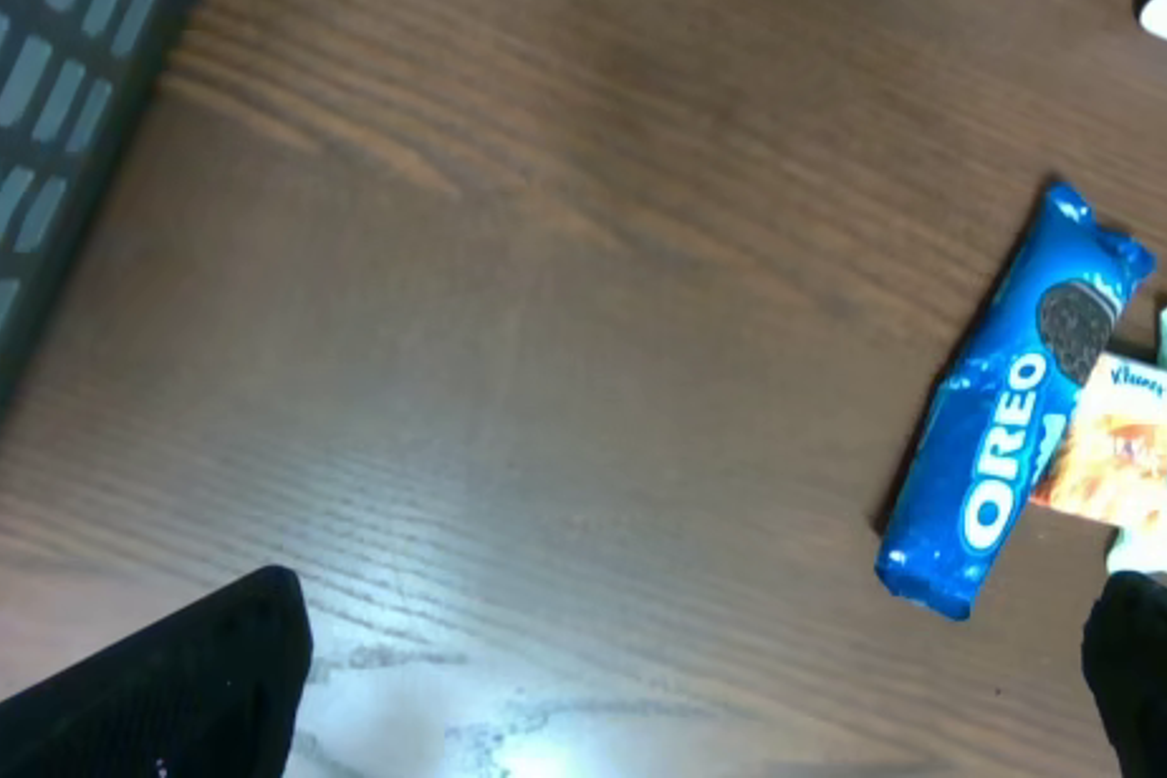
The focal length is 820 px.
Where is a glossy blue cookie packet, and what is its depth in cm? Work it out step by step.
Pixel: (1009, 387)
Opposite edges: (902, 597), (1098, 226)
Span in the image = sqrt((1098 - 902)**2 + (597 - 226)**2) = 420 px
Real span ~ 18.6 cm
Distance = focal length * real span / span in the image = 820 * 18.6 / 420 = 36.3 cm
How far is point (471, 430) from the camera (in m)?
0.345
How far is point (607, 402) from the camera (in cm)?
35.4
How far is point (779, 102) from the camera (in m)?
0.368
